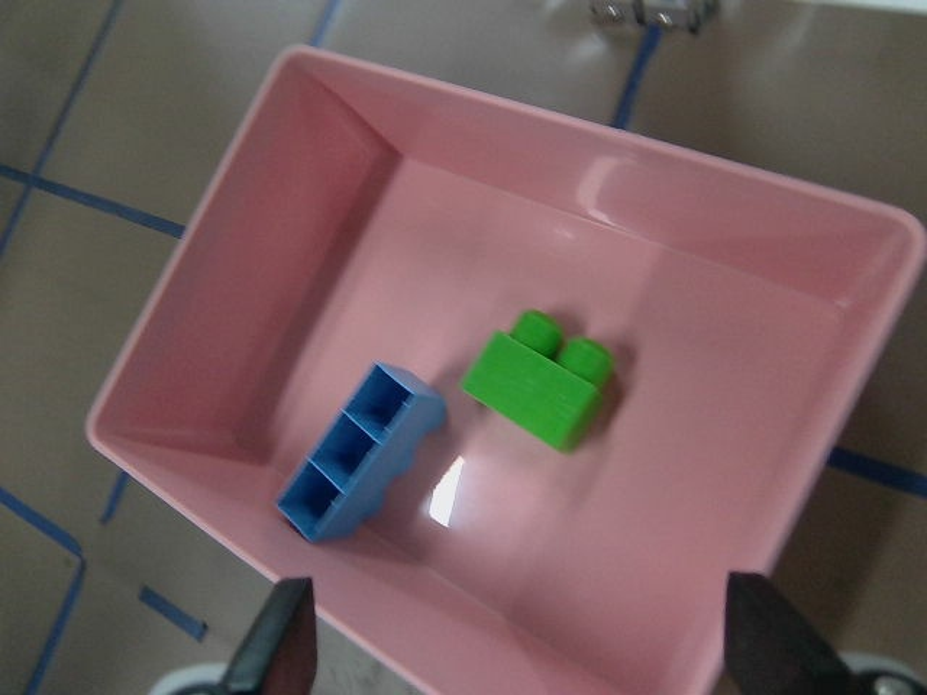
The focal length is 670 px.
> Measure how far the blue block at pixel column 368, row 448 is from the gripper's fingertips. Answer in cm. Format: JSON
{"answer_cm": 22.8}
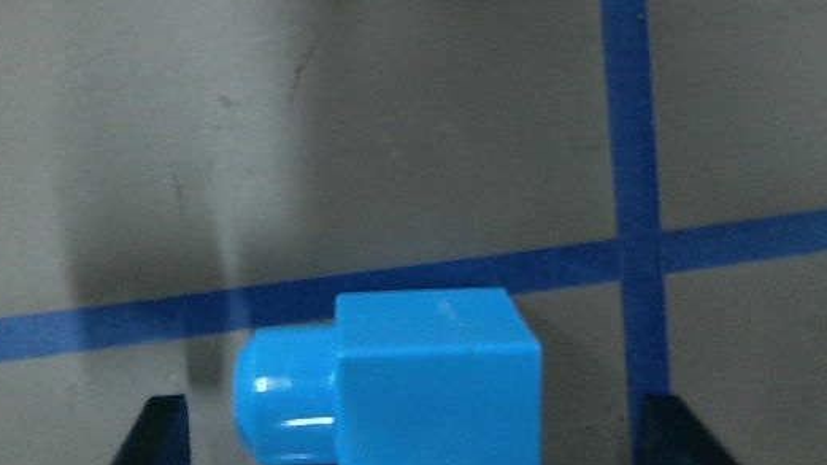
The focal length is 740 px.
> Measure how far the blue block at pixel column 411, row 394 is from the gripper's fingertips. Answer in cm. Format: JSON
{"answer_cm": 2.7}
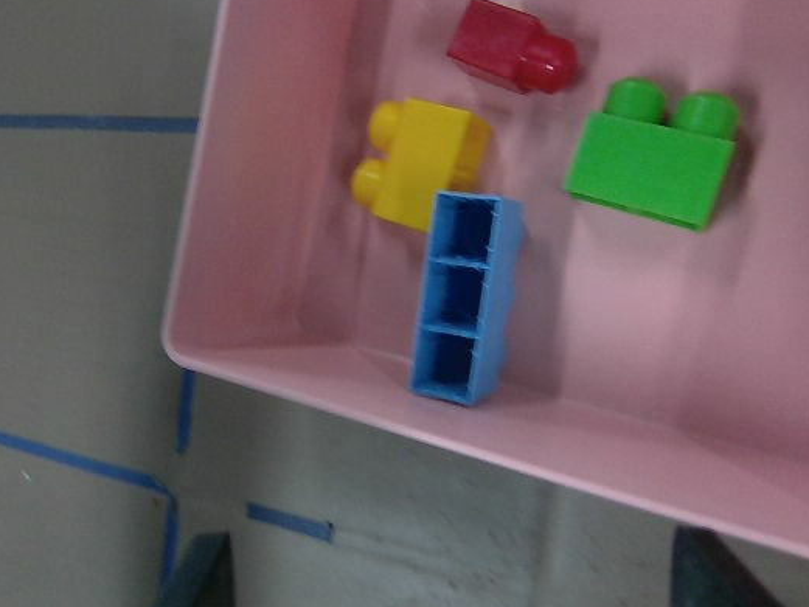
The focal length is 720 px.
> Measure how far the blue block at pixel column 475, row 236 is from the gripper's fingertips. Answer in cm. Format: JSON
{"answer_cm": 21.5}
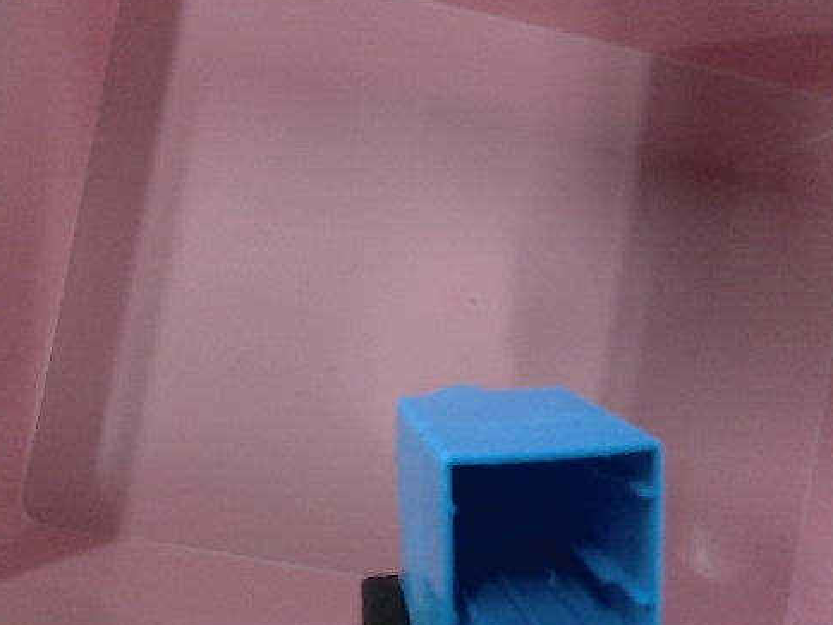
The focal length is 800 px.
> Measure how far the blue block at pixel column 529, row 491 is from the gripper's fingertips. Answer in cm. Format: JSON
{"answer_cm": 3.3}
